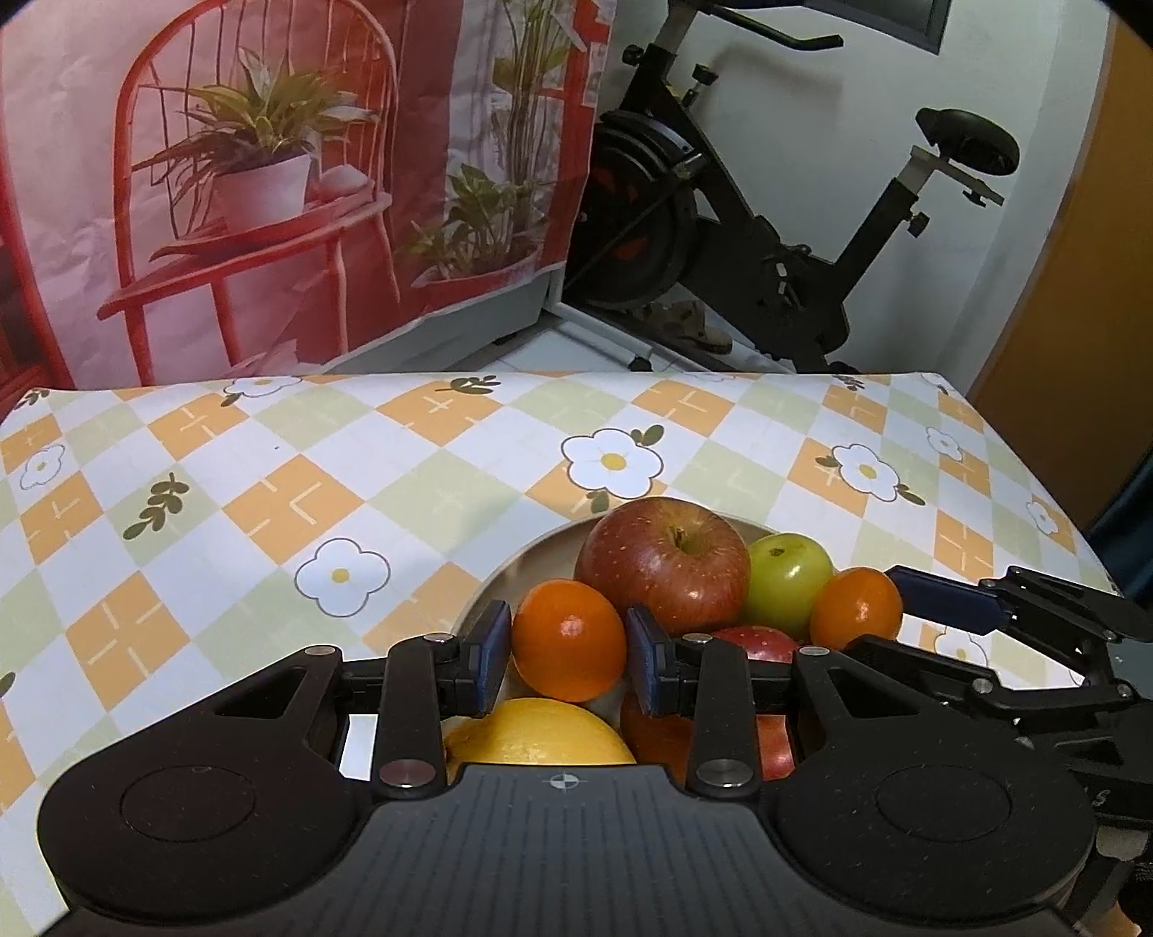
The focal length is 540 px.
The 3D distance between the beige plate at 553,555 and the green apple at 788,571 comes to 9.5 cm.
